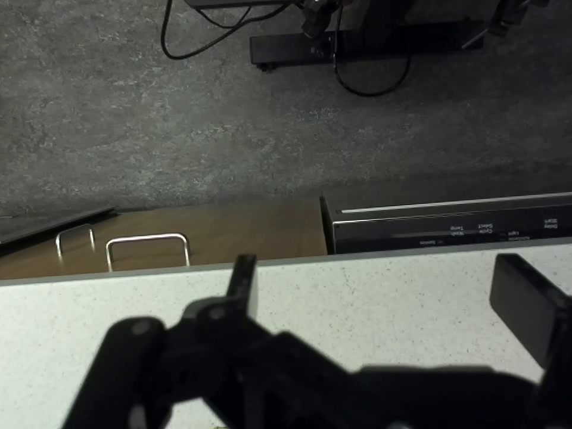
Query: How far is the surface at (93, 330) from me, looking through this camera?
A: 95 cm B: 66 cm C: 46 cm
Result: C
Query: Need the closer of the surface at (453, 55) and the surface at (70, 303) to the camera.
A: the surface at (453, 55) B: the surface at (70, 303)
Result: B
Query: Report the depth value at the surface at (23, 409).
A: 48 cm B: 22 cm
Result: A
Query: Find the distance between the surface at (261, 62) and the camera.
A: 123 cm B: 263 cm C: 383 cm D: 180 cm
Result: A
